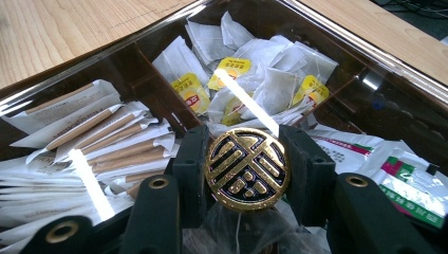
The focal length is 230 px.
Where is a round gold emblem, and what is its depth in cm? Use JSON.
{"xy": [247, 175], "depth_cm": 8.3}
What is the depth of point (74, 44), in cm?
25.1
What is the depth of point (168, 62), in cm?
18.5
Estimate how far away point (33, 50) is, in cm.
24.4
